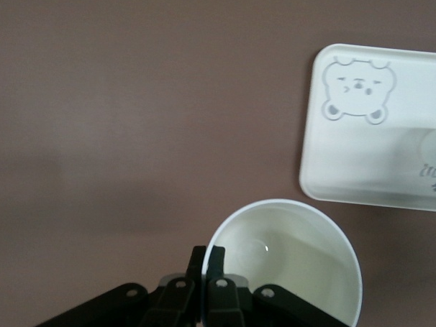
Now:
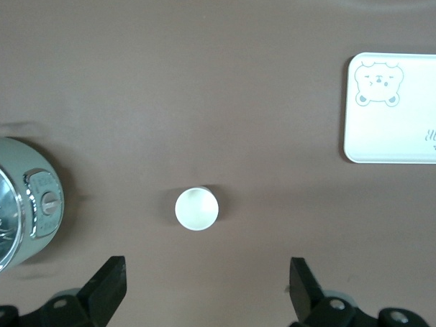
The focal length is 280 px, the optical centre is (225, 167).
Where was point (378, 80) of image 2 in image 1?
[358, 86]
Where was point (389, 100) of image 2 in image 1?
[372, 114]
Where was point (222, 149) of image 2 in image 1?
[131, 165]
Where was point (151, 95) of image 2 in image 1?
[39, 84]
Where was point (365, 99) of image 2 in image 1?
[336, 111]
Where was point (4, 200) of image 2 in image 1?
out of view
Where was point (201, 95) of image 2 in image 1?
[106, 89]
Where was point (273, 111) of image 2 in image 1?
[204, 117]
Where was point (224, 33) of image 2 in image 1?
[141, 4]
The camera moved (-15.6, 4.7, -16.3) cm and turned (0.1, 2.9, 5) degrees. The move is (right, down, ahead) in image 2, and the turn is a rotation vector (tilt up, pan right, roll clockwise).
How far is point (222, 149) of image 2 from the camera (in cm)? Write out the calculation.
Same point in image 1: (131, 165)
Lens distortion: small
Without the rotation = (131, 165) rotated by (-0.1, -2.9, -5) degrees = (115, 174)
Shift in x = 115 - 222 = -107 px
Pixels from centre = 115 - 225 = -110 px
Depth = (focal length × move right - pixels from centre × move ahead) / shift = (280 × (-15.6) - (-110) × (-16.3)) / (-107) = (-4368 - 1793) / (-107) = -6161 / (-107) = 57.6 cm
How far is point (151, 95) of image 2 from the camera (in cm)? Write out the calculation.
Same point in image 1: (39, 84)
Lens distortion: small
Without the rotation = (39, 84) rotated by (-0.1, -2.9, -5) degrees = (11, 99)
Shift in x = 11 - 151 = -140 px
Pixels from centre = 11 - 225 = -214 px
Depth = (focal length × move right - pixels from centre × move ahead) / shift = (280 × (-15.6) - (-214) × (-16.3)) / (-140) = (-4368 - 3488.2) / (-140) = -7856.2 / (-140) = 56.1 cm
